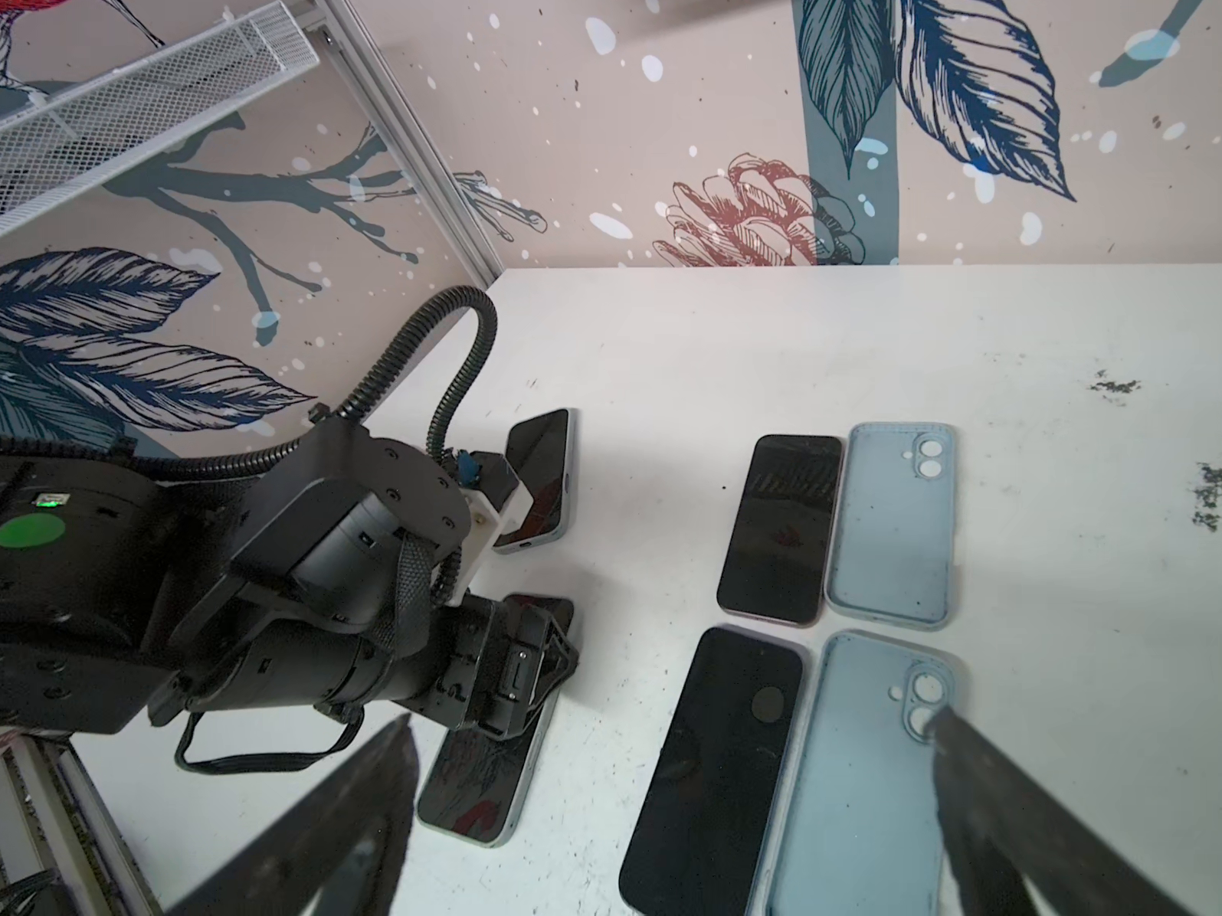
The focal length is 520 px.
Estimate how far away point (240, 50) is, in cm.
52.5
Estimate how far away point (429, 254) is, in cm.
79.4
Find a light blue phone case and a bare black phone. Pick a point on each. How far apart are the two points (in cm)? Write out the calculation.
Light blue phone case: pixel (896, 508), depth ≈ 36.8 cm
Bare black phone: pixel (696, 841), depth ≈ 28.1 cm
Gap in the image plane ≈ 21.6 cm
Depth gap = 36.8 - 28.1 = 8.7 cm
Straight-line distance = √(gap in the image plane² + depth gap²) = √(21.6² + 8.7²) = 23.3 cm
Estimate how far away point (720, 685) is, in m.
0.33
